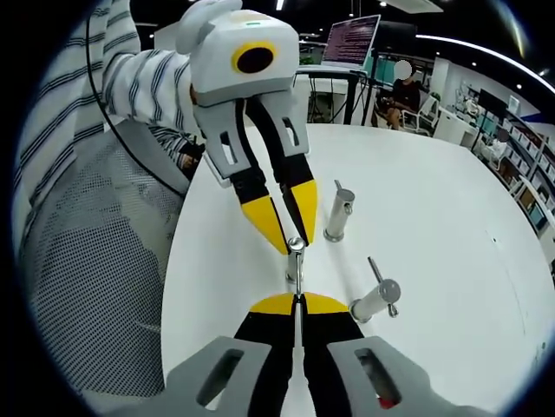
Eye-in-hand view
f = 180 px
Say the depth of the surface at (x=159, y=252). No need to be exact.
8 inches
For this image, determine the depth of the surface at (x=305, y=254). No need to be exact.
8 inches
Next: the surface at (x=350, y=274) or the surface at (x=236, y=303), which is closer to the camera?
the surface at (x=236, y=303)
Report the depth value at the surface at (x=327, y=198). No need to be exact.
10 inches
Is it more than 7 inches from the camera to the surface at (x=222, y=84)? Yes or no?
no
How far is the surface at (x=385, y=103) from where the picture was taken? No need to be exact.
66 inches
